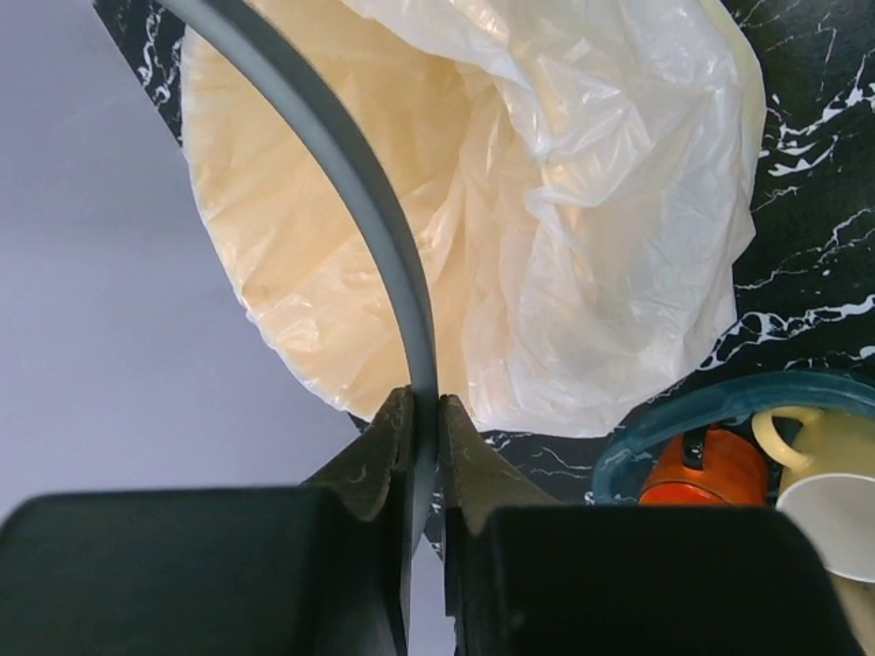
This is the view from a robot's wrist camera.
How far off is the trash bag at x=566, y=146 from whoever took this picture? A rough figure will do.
18 centimetres.
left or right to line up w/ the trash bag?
Right.
